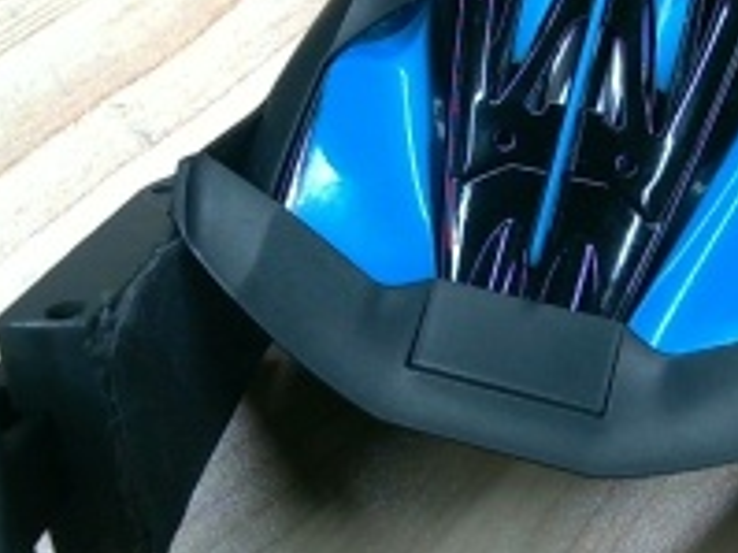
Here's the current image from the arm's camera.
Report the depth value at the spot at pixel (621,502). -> I'd estimate 9.3 cm.
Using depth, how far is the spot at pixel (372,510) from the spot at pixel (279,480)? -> Roughly 1.2 cm in a straight line.
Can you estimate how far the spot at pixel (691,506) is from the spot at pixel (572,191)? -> About 4.0 cm.
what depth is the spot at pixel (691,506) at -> It's roughly 9.1 cm from the lens.
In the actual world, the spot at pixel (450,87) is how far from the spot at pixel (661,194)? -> Around 2.7 cm.
